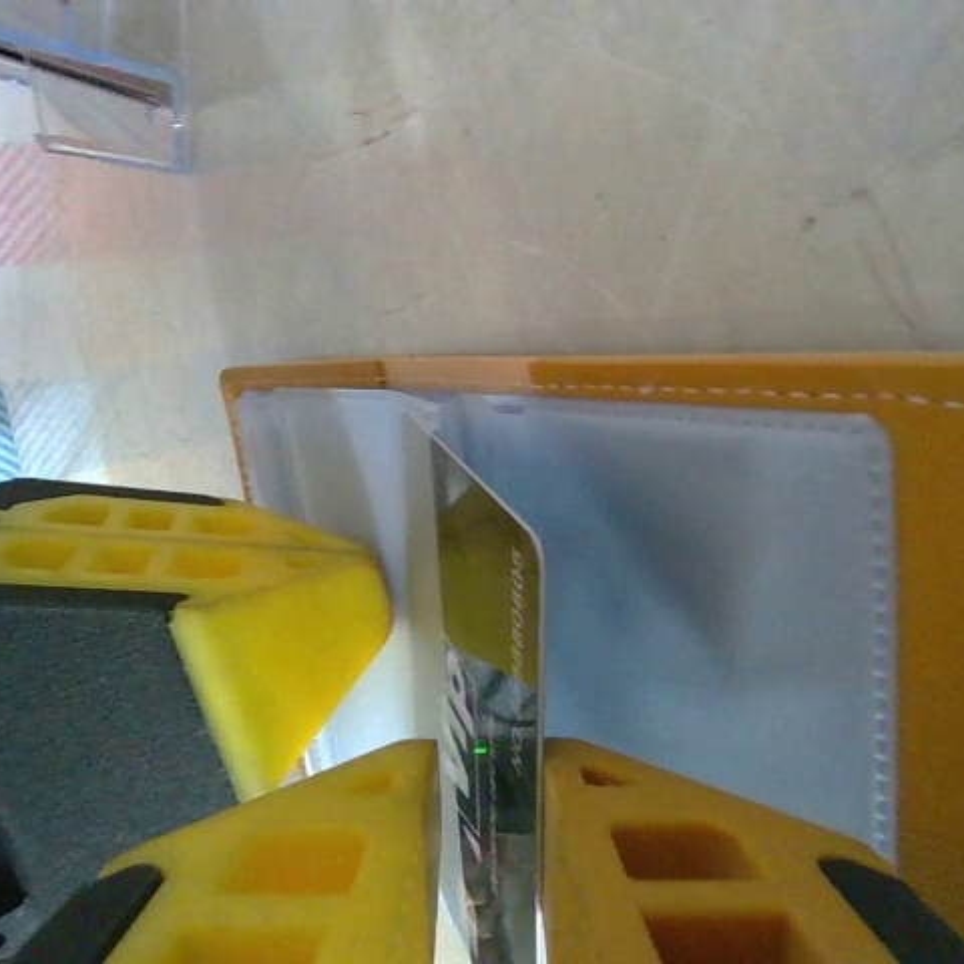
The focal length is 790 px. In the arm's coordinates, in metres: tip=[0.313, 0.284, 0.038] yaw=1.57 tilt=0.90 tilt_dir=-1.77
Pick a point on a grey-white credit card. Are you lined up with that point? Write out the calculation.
Grey-white credit card: pixel (489, 551)
Spot straight below the gripper: (498, 775)
Offset right in the picture ≈ -0.005 m
Offset up in the picture ≈ 0.027 m
Picture right, in the arm's axes = (cos(yaw), sin(yaw)) = (cos(1.57), sin(1.57)) = (0.001, 1.000)
Picture up, in the arm's axes = (-sin(yaw), cos(yaw)) = (-1.000, 0.001)
Move = offset right * picture right + offset up * picture up = -0.005 * (0.001, 1.000) + 0.027 * (-1.000, 0.001) = (-0.027, -0.005) m
Target = tip + move = (0.313, 0.284) + (-0.027, -0.005) = (0.286, 0.279) m
Length of the move = sqrt((-0.027)^2 + (-0.005)^2) = 0.027 m
Lined up (within 0.02 m)? 0.027 >= 0.02, so no
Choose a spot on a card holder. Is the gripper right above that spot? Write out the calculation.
Card holder: pixel (800, 547)
Spot straight below the gripper: (498, 775)
Offset right in the picture ≈ 0.021 m
Offset up in the picture ≈ 0.030 m
Picture right, in the arm's axes = (cos(yaw), sin(yaw)) = (cos(1.57), sin(1.57)) = (0.001, 1.000)
Picture up, in the arm's axes = (-sin(yaw), cos(yaw)) = (-1.000, 0.001)
Move = offset right * picture right + offset up * picture up = 0.021 * (0.001, 1.000) + 0.030 * (-1.000, 0.001) = (-0.030, 0.021) m
Target = tip + move = (0.313, 0.284) + (-0.030, 0.021) = (0.283, 0.305) m
Length of the move = sqrt((-0.030)^2 + 0.021^2) = 0.037 m
Lined up (within 0.02 m)? 0.037 >= 0.02, so no
